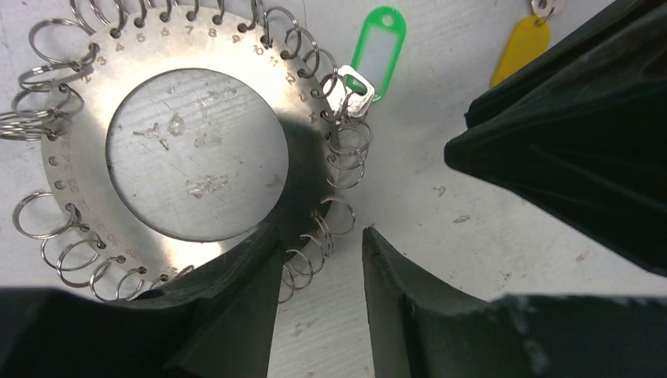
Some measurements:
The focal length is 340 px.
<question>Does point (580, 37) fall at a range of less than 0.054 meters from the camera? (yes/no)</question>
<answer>no</answer>
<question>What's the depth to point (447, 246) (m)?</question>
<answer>0.207 meters</answer>
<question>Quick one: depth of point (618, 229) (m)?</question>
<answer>0.104 meters</answer>
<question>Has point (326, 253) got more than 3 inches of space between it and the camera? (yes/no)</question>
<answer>yes</answer>
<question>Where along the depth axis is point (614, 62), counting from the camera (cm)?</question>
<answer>8.6 centimeters</answer>
